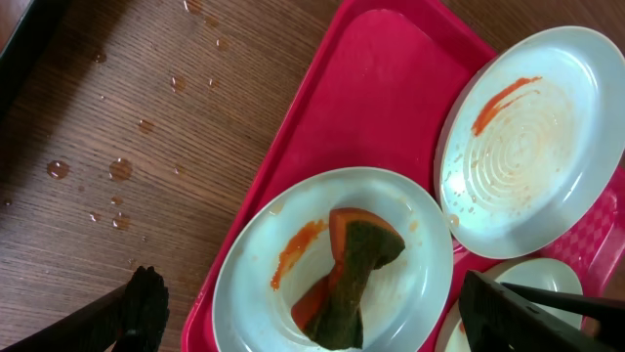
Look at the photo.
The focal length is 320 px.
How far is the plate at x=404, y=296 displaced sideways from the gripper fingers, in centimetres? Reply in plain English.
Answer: The left/right displacement of the plate at x=404, y=296 relative to the tool tip is 7.8 cm right.
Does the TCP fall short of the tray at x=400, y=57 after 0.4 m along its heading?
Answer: no
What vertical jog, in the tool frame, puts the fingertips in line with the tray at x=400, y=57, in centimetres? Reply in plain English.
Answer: The TCP, moving up or down in the gripper's own frame to center on the tray at x=400, y=57, needs to go 5.0 cm up.
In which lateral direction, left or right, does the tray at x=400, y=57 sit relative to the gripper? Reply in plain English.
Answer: The lateral correction needed for the tray at x=400, y=57 is to the right.
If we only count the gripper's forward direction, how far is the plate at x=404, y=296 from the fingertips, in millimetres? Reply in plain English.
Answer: Counting only the direction the gripper points, the plate at x=404, y=296 is ahead of the jaw tips by 126 mm.
